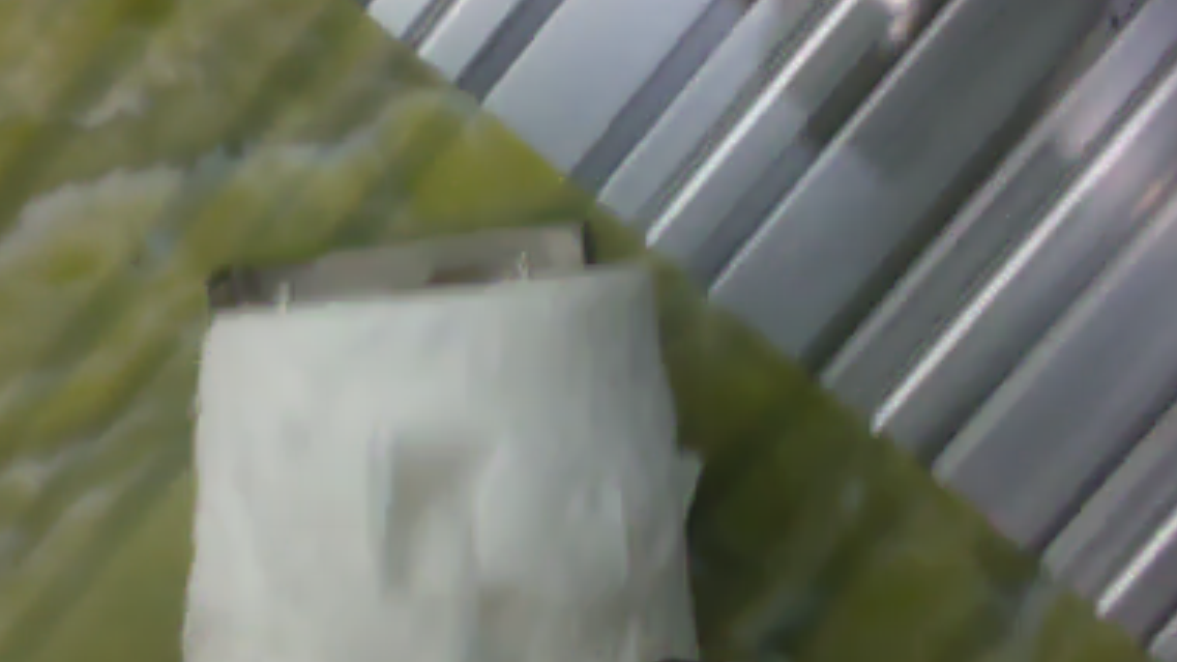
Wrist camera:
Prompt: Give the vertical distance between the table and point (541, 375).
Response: 108 mm.

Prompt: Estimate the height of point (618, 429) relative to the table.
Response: 101 mm.

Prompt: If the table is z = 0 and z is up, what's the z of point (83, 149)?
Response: 0 mm.

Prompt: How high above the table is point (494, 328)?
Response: 110 mm.

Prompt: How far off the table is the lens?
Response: 373 mm.

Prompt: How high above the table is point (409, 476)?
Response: 117 mm.

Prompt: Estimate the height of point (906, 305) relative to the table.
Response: 0 mm.

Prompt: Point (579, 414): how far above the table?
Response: 106 mm.

